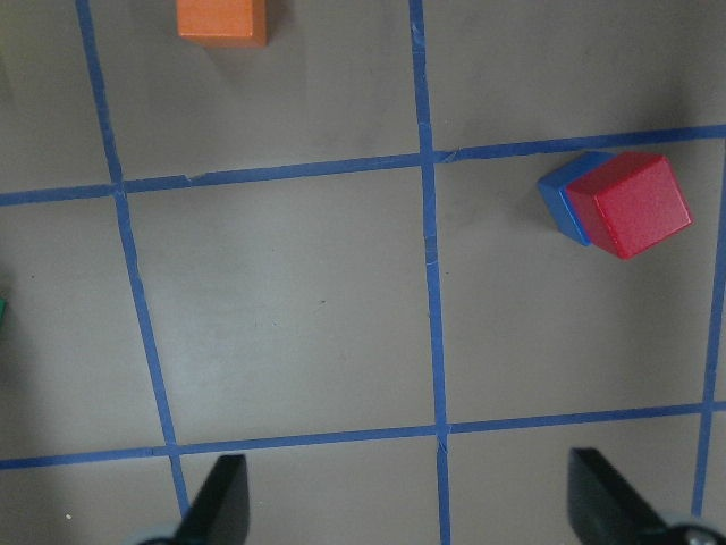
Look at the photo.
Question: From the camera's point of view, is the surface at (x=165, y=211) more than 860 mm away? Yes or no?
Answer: No.

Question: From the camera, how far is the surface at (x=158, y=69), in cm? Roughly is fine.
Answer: ~39 cm.

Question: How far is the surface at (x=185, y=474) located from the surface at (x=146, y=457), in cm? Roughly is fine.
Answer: ~4 cm.

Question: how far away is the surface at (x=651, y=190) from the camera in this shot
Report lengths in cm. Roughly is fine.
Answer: ~32 cm.

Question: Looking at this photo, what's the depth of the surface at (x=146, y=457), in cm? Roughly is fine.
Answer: ~48 cm.

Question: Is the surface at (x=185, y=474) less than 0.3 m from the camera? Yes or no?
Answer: No.

